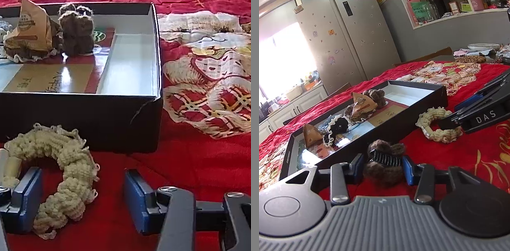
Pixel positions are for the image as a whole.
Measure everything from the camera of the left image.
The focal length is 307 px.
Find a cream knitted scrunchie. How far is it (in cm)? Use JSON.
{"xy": [64, 164], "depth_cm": 15.4}
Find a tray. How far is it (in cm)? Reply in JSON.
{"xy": [152, 106], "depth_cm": 17.3}
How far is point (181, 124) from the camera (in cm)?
21.3
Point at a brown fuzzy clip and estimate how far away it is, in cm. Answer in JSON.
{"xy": [77, 28], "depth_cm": 29.2}
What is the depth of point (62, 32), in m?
0.30
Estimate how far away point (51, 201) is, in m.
0.15
